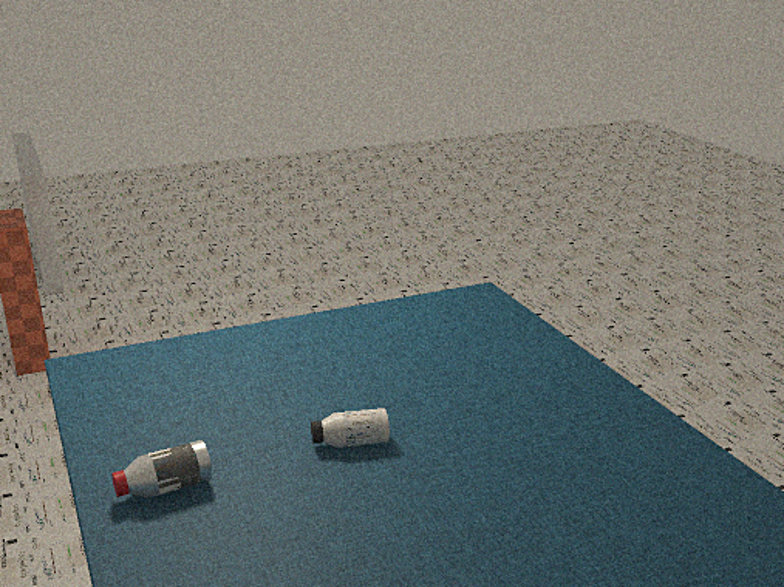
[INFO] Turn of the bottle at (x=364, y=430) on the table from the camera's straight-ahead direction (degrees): 76
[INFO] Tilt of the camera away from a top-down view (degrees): 65
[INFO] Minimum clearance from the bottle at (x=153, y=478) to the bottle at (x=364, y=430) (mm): 145
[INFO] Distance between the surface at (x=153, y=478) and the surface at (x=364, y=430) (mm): 279
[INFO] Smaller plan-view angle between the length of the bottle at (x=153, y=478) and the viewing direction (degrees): 59
